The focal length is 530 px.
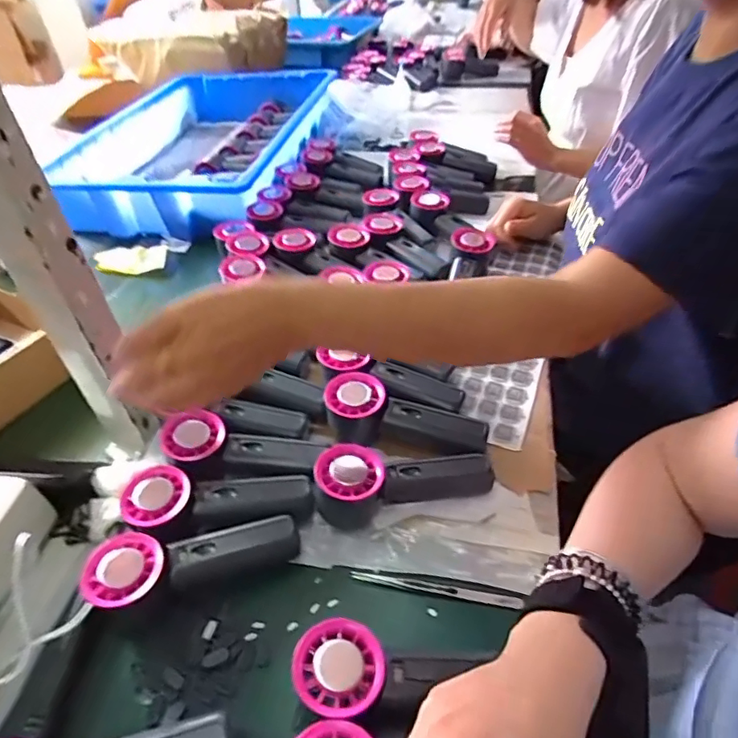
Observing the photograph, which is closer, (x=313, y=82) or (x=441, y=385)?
(x=441, y=385)

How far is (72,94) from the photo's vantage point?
138.0 cm

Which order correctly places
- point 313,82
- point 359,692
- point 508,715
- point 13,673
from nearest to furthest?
point 508,715 → point 359,692 → point 13,673 → point 313,82

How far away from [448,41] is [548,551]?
74.80 inches

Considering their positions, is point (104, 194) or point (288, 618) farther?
point (104, 194)

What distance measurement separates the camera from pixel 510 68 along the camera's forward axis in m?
1.54

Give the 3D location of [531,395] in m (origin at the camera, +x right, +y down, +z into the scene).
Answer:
(0.176, 0.028, 0.569)

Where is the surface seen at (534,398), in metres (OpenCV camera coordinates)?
(0.177, 0.032, 0.566)

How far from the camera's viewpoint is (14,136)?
365 millimetres

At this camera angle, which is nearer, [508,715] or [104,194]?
[508,715]

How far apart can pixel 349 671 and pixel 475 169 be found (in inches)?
33.87

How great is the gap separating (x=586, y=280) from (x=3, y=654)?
531 mm

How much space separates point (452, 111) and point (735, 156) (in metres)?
1.05

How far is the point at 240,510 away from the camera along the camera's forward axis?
0.45 m

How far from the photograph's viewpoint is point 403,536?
18.02 inches

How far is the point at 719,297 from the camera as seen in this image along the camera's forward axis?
0.50 meters

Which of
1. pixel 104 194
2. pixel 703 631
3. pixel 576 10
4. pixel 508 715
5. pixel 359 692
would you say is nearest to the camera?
pixel 508 715

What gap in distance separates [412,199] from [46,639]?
69.5cm

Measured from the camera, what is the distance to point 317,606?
420 millimetres

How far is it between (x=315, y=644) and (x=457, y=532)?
161 millimetres

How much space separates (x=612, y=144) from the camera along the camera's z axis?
635mm

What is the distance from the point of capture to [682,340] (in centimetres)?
54.3

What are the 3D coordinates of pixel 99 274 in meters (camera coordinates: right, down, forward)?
(-0.427, -0.150, 0.835)
